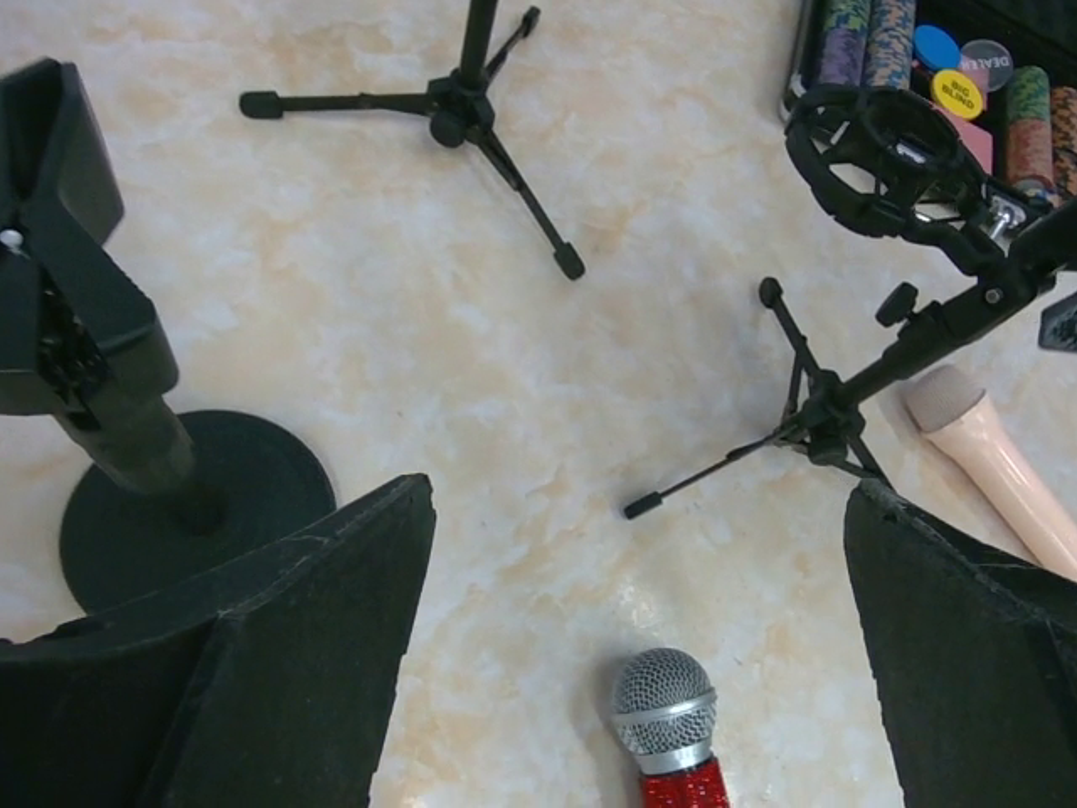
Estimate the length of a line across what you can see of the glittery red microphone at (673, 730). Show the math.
Physical span ~ 4.3 cm
Opposite edges: (620, 737), (713, 725)
Apparent span = sqrt((713 - 620)**2 + (737 - 725)**2) = 94 px
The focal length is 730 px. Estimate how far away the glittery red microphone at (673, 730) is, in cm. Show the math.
Depth = focal length * physical span / apparent span = 730 * 4.3 / 94 = 33.4 cm
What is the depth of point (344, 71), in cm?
45.2
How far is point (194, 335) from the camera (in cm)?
36.3
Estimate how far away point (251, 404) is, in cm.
36.0
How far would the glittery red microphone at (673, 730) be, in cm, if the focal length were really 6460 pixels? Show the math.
Depth = focal length * physical span / apparent span = 6460 * 4.3 / 94 = 295.5 cm
